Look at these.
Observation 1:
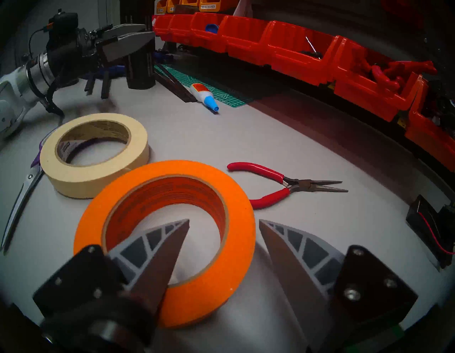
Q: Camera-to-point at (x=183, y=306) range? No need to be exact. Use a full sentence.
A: The point at (x=183, y=306) is at a depth of 8 cm.
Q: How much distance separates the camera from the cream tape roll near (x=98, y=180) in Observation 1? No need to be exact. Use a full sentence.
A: The range from the camera to the cream tape roll near (x=98, y=180) in Observation 1 is 14 cm.
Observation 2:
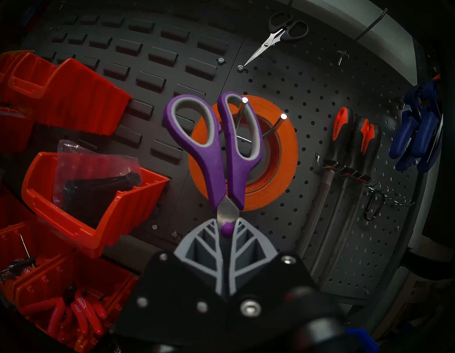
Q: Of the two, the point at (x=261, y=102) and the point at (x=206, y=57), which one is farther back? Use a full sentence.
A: Comparing how far the point at (x=261, y=102) and the point at (x=206, y=57) are from the camera, the farther is the point at (x=206, y=57).
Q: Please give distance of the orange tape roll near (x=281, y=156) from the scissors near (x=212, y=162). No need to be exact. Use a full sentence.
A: The actual distance between the orange tape roll near (x=281, y=156) and the scissors near (x=212, y=162) is close to 9 cm.
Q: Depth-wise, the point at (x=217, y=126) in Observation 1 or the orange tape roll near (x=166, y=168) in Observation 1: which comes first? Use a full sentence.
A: Looking at the point at (x=217, y=126) in Observation 1 and the orange tape roll near (x=166, y=168) in Observation 1, the camera sits closer to the orange tape roll near (x=166, y=168) in Observation 1.
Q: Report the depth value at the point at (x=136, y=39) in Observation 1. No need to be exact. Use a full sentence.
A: The camera's distance to the point at (x=136, y=39) in Observation 1 comes out to 21 cm.
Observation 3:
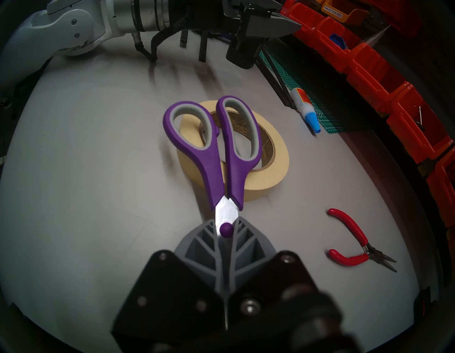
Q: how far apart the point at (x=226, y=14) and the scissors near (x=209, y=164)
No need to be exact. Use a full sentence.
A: The distance separating the point at (x=226, y=14) and the scissors near (x=209, y=164) is roughly 16 cm.
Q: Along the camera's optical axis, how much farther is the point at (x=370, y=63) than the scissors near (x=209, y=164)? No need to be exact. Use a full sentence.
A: The depth of the point at (x=370, y=63) exceeds that of the scissors near (x=209, y=164) by 13 cm.
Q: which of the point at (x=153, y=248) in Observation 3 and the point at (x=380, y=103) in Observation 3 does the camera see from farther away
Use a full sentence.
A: Between the point at (x=153, y=248) in Observation 3 and the point at (x=380, y=103) in Observation 3, the object deeper in the scene is the point at (x=380, y=103) in Observation 3.
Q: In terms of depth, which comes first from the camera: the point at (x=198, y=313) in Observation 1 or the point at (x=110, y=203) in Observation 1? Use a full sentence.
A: Of the point at (x=198, y=313) in Observation 1 and the point at (x=110, y=203) in Observation 1, the one in front from the camera's view is the point at (x=198, y=313) in Observation 1.
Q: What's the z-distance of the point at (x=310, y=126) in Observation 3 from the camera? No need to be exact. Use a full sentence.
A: From where the picture was taken, the point at (x=310, y=126) in Observation 3 is about 29 cm away.
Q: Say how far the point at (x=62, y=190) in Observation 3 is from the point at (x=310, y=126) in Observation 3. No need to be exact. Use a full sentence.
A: The distance of the point at (x=62, y=190) in Observation 3 from the point at (x=310, y=126) in Observation 3 is about 34 cm.
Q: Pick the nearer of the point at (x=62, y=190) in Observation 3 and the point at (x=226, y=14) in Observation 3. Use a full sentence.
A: From the camera's viewpoint, the closer of the point at (x=62, y=190) in Observation 3 and the point at (x=226, y=14) in Observation 3 is the point at (x=62, y=190) in Observation 3.
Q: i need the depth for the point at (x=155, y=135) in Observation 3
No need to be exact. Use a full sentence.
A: The camera sees the point at (x=155, y=135) in Observation 3 at a depth of 17 cm.
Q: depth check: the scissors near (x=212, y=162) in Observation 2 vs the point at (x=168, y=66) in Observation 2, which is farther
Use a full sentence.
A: Of the scissors near (x=212, y=162) in Observation 2 and the point at (x=168, y=66) in Observation 2, the one farther from the camera is the point at (x=168, y=66) in Observation 2.
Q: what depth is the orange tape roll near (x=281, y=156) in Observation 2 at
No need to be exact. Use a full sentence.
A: The depth of the orange tape roll near (x=281, y=156) in Observation 2 is 18 cm.
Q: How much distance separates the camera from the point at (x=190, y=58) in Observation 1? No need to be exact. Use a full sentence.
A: The estimated depth of the point at (x=190, y=58) in Observation 1 from the camera is 64 cm.
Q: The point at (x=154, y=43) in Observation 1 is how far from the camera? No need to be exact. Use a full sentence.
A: The estimated depth of the point at (x=154, y=43) in Observation 1 from the camera is 33 cm.
